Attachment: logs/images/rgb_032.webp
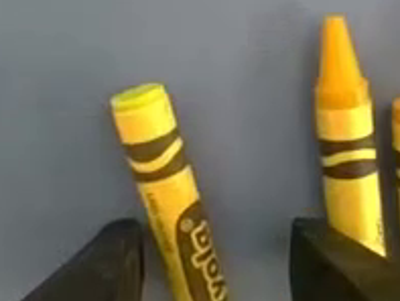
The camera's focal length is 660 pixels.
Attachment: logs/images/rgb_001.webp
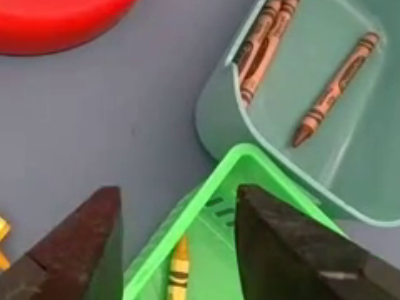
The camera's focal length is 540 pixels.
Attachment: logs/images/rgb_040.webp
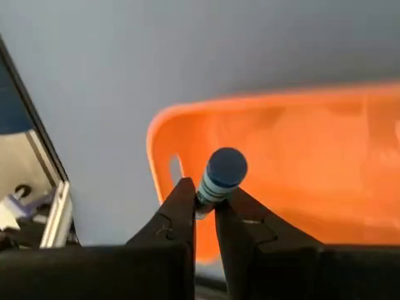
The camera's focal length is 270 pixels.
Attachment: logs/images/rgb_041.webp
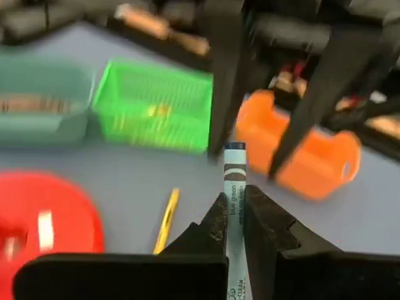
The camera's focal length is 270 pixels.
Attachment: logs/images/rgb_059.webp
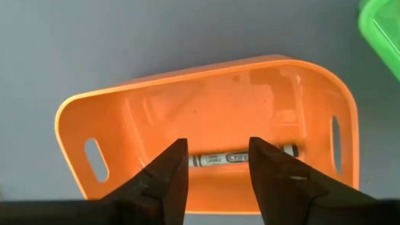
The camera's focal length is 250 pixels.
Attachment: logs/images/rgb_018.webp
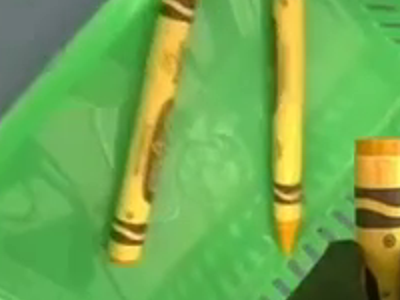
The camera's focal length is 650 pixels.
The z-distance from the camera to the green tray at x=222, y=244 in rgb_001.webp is 265 mm.
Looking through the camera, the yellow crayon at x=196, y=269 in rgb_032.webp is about 103 mm away.
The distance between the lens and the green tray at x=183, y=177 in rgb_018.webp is 185 mm.
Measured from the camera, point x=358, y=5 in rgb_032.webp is 104 mm away.
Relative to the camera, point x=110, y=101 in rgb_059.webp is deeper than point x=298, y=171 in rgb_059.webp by 103 mm.
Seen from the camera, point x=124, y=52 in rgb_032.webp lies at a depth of 98 mm.
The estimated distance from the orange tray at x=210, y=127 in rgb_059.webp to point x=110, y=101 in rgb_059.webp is 75 mm.
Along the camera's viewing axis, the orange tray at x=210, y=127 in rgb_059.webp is 181 mm out.
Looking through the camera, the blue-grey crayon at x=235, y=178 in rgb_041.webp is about 103 mm away.
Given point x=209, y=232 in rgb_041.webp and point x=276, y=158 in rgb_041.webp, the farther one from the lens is point x=276, y=158 in rgb_041.webp.
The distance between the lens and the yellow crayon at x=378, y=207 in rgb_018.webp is 99 mm.
